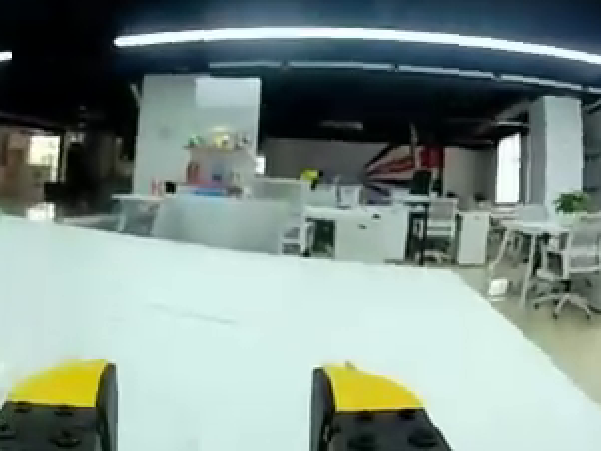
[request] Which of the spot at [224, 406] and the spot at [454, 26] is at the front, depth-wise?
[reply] spot at [224, 406]
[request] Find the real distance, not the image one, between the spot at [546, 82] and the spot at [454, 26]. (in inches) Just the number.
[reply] 79.1
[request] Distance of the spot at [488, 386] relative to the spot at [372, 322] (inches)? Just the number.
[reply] 10.2
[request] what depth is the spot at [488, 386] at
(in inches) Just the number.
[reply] 17.4
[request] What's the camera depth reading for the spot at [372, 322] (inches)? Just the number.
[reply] 26.6
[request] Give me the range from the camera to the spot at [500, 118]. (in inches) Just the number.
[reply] 201.8
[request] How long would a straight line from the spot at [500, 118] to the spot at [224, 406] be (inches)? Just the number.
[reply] 225.2
